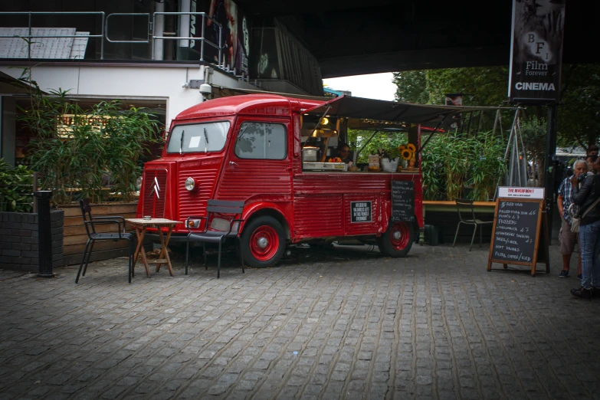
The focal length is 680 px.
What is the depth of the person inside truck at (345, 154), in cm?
1179.7
